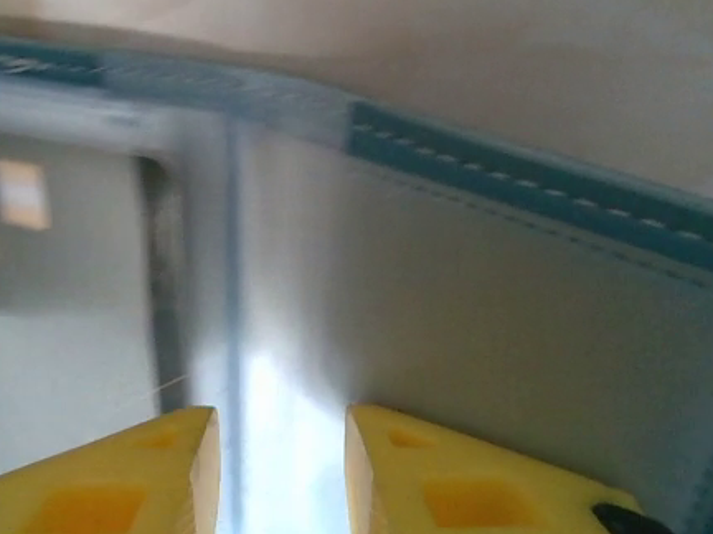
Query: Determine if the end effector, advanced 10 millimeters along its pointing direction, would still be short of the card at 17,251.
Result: Yep
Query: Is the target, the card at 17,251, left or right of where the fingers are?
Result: That's left.
